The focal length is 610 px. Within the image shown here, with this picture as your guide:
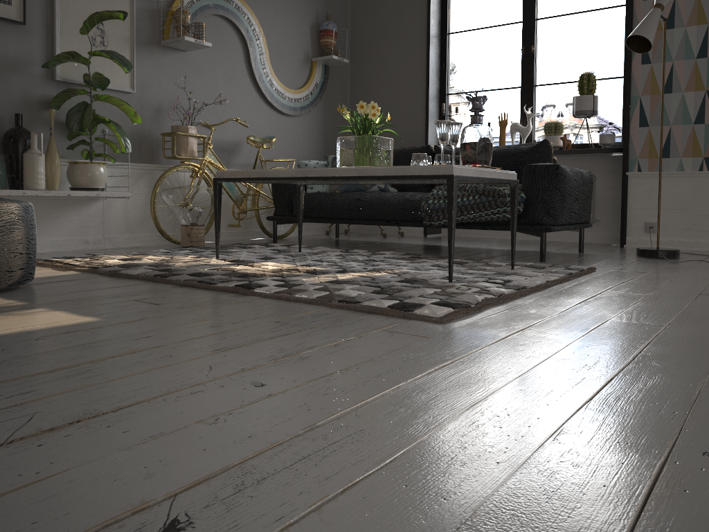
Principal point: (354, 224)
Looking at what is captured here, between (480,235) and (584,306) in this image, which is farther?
(480,235)

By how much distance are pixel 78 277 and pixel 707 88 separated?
443cm

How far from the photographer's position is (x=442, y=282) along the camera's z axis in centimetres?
254

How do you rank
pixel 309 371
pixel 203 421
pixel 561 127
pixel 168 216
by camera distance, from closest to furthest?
pixel 203 421
pixel 309 371
pixel 168 216
pixel 561 127

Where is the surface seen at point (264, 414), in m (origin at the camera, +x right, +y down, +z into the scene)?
(-0.15, 0.32, 1.03)

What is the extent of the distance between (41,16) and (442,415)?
384cm

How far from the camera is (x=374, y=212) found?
13.9ft

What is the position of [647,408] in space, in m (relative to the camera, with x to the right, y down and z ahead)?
(0.52, 0.33, 1.09)

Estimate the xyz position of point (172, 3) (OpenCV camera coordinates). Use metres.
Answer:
(-1.36, -1.65, 4.58)

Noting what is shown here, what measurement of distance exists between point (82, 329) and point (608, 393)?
4.35 feet

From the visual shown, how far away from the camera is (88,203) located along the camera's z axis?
4110mm

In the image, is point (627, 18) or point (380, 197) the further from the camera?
point (627, 18)

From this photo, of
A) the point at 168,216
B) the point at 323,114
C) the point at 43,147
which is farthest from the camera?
the point at 323,114

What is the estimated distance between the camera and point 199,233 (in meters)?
4.27

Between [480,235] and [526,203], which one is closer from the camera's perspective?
[526,203]

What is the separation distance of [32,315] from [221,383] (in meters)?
0.97

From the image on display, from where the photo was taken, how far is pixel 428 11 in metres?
5.83

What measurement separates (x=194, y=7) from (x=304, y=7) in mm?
1389

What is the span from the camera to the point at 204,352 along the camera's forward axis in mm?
1429

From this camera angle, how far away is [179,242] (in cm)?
448

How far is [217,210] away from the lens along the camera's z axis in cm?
335

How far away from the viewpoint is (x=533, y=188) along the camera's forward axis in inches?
143

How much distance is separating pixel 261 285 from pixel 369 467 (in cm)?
158
